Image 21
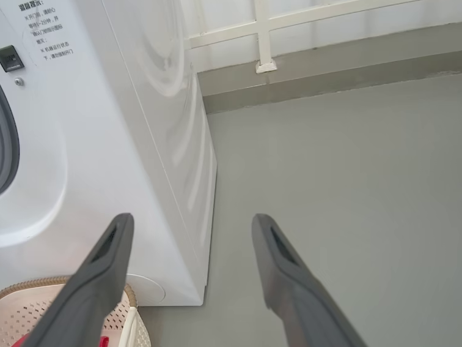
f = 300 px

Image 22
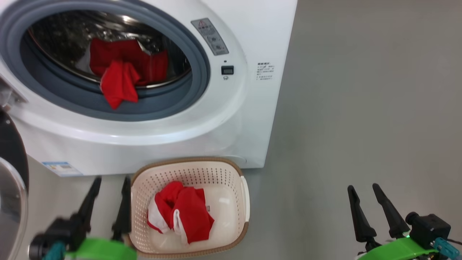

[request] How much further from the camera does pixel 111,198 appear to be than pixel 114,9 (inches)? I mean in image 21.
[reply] My estimate is 2.6 in.
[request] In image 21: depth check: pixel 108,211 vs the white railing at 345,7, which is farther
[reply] My answer is the white railing at 345,7.
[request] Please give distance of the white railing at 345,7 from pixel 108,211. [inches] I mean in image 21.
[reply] It comes to 39.1 in.
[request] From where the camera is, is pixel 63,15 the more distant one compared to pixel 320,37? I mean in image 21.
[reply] No
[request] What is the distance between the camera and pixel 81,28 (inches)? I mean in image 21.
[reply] 8.8 in.
